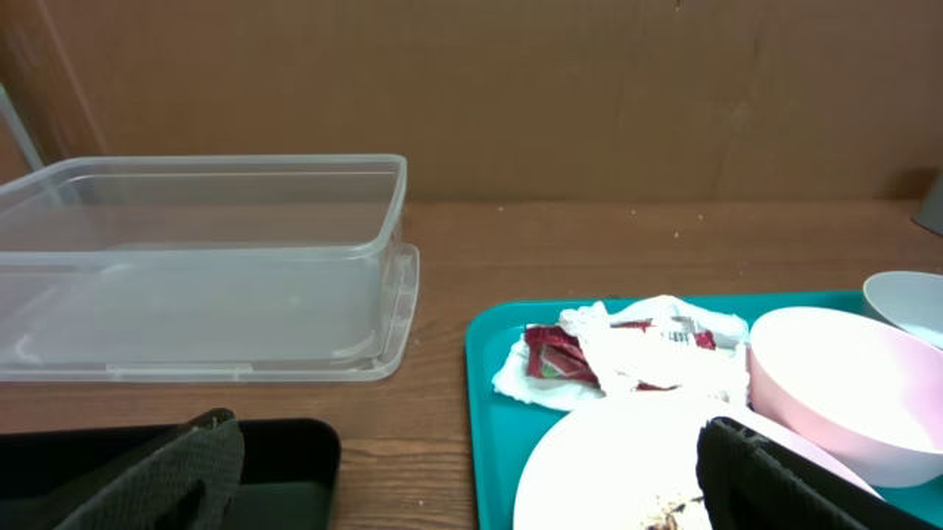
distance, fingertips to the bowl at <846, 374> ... 342 mm
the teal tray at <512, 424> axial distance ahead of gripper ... 156 mm
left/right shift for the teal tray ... right: 25 mm
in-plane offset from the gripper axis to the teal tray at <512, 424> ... right: 25 mm, then down: 149 mm
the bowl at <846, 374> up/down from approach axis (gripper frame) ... down: 135 mm
